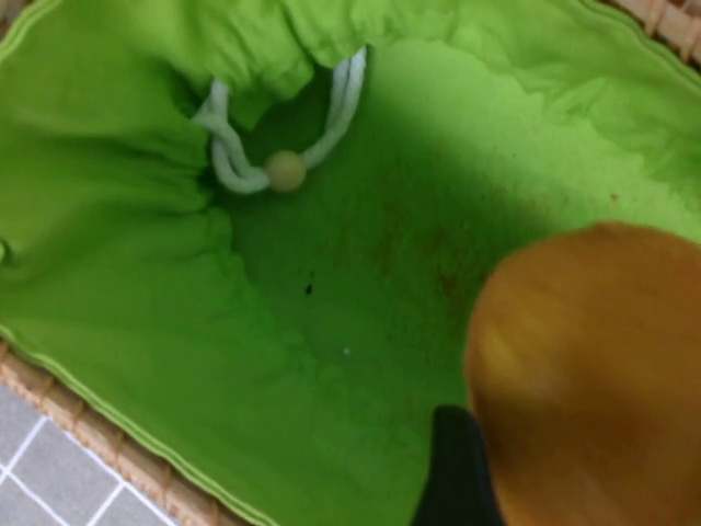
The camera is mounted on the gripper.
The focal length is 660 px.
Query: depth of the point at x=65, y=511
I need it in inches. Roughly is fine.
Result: 13
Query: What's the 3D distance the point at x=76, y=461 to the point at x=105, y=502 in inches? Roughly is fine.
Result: 1
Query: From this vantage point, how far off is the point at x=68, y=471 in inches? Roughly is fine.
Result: 12
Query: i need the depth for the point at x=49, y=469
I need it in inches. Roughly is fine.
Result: 13
